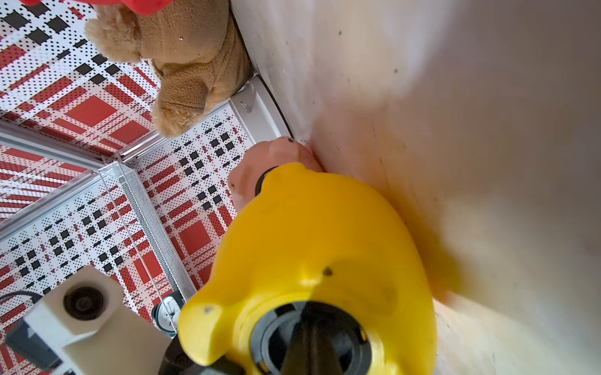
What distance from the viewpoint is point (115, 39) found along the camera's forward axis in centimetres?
20.1

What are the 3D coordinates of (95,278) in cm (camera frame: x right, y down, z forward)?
(-13.0, 5.4, 16.3)

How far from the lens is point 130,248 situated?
0.73m

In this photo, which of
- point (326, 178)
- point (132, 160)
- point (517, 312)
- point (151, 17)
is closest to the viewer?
point (517, 312)

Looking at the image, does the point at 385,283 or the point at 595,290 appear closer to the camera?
the point at 595,290

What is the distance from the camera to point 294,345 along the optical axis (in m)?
0.08

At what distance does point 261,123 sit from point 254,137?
20 mm

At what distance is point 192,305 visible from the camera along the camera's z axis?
0.09 meters

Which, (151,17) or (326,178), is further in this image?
(151,17)

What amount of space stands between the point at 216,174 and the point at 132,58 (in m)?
0.55

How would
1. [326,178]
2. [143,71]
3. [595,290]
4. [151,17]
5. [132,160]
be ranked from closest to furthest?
[595,290], [326,178], [151,17], [143,71], [132,160]

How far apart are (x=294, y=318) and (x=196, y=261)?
71.5cm

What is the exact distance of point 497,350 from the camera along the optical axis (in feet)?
0.32

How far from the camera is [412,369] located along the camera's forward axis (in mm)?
81

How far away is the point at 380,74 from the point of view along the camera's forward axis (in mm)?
78

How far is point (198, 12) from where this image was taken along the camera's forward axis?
231 millimetres

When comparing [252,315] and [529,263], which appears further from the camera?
[252,315]

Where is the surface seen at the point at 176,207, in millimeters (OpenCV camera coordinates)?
(-357, 56, 748)

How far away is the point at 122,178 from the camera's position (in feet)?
2.32

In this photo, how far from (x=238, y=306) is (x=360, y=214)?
0.174ft

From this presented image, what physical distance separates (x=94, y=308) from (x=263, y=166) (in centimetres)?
15.2

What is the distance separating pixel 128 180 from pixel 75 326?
66.9cm

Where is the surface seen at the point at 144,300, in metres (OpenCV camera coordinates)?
(-0.434, 0.295, 0.712)
